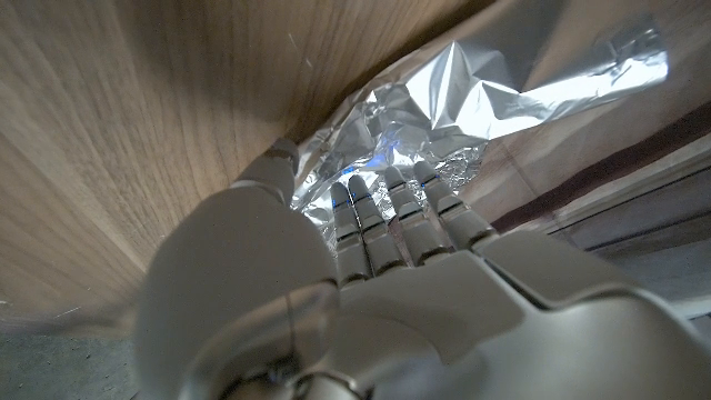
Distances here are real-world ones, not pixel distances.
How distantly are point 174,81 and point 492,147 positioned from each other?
0.59m

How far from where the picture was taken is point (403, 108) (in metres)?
0.14

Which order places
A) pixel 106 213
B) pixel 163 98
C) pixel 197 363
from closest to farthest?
1. pixel 197 363
2. pixel 163 98
3. pixel 106 213

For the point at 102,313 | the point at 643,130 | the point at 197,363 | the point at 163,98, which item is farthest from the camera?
the point at 643,130

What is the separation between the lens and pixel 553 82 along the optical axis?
130 millimetres

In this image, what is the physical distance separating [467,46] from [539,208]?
504 mm

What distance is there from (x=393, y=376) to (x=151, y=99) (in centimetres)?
13.1

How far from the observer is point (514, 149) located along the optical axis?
513 mm

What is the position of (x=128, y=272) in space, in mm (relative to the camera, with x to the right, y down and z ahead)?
(-214, 59, 239)

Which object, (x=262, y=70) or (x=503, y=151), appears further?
(x=503, y=151)

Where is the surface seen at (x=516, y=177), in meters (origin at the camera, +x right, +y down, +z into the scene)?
(0.352, -0.057, 0.524)

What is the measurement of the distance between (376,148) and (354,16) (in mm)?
62

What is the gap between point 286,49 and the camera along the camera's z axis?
116mm

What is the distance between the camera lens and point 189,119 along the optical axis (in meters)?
0.12

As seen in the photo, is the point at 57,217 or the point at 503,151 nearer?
the point at 57,217

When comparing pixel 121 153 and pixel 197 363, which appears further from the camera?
pixel 121 153

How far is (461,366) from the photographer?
0.164 ft

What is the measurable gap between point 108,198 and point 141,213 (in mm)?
29

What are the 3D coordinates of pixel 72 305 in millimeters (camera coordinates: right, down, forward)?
(-268, 88, 239)

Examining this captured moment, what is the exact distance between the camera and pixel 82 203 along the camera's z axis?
0.14 m

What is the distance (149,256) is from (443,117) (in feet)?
0.89

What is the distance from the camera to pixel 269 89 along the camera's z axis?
0.430ft

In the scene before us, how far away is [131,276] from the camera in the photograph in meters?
0.25
